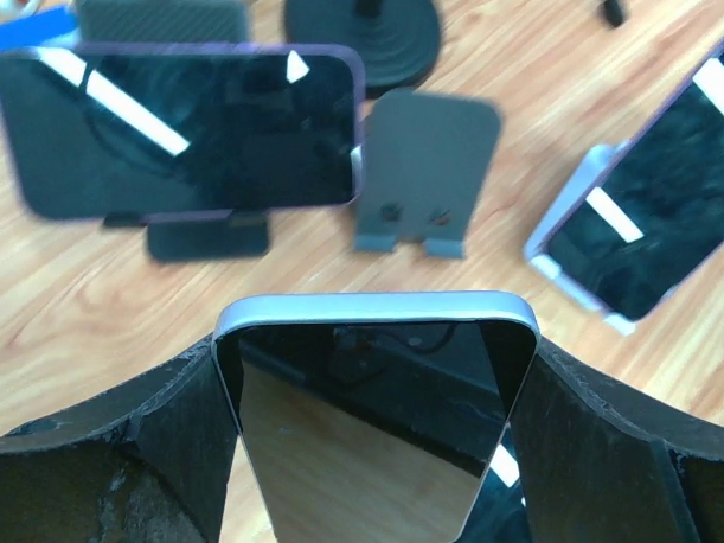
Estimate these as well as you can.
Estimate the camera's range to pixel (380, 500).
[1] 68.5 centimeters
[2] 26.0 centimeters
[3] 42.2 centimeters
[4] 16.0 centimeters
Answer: [4] 16.0 centimeters
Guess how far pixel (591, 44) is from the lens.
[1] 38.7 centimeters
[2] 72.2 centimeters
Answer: [1] 38.7 centimeters
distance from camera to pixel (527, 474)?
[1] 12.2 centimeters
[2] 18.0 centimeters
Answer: [1] 12.2 centimeters
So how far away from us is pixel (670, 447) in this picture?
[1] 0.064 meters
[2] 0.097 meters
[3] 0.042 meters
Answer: [1] 0.064 meters
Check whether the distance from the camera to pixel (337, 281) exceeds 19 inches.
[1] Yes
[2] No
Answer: [2] No
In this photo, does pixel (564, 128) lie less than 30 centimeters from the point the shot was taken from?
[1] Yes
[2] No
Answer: [2] No
